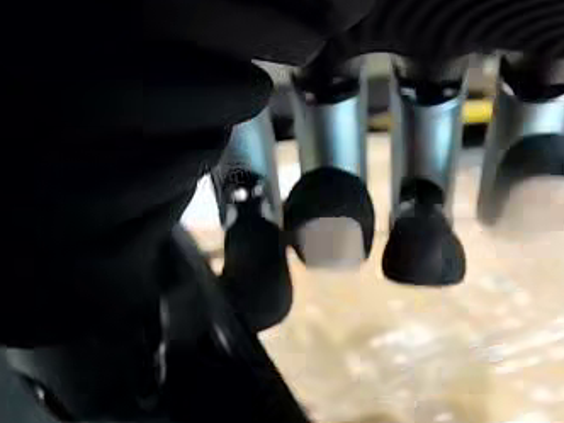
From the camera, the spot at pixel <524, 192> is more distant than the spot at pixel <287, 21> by 1.9 inches.
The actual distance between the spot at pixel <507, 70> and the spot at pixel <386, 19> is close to 1.5 inches.
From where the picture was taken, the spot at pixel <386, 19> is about 3.0 inches away.
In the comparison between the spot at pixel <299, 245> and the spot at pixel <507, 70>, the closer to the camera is the spot at pixel <507, 70>.
